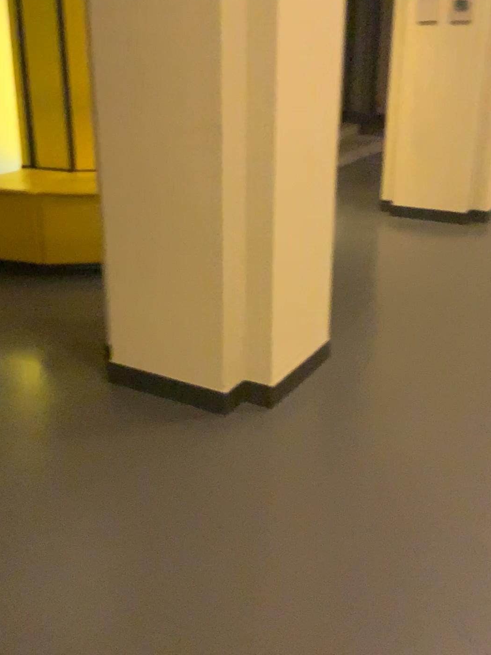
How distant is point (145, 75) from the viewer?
254cm

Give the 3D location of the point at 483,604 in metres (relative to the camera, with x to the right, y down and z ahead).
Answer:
(0.60, 0.70, 1.96)

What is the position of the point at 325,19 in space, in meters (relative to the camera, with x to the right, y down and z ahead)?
(0.29, -1.14, 2.72)

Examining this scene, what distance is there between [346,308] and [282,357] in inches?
39.2

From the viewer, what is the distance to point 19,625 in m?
1.89

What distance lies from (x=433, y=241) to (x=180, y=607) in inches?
137

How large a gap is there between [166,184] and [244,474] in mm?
1027

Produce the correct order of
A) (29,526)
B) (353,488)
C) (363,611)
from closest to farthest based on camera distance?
(363,611) < (29,526) < (353,488)

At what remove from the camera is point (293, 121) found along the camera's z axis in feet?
8.54

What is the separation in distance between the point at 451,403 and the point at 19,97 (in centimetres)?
320

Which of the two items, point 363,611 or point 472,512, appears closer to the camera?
point 363,611

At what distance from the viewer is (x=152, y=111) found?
2570 mm

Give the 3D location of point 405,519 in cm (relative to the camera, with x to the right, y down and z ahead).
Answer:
(48, 57, 227)

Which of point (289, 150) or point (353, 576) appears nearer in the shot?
point (353, 576)

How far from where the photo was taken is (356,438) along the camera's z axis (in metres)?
2.69

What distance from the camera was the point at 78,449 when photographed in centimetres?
262

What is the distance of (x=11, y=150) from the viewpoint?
4655 millimetres

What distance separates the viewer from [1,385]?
3048mm

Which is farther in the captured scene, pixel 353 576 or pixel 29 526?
pixel 29 526

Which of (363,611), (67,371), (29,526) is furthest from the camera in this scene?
(67,371)

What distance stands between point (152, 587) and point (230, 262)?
1.10 meters

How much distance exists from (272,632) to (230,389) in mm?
1118

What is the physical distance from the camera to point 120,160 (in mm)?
2732
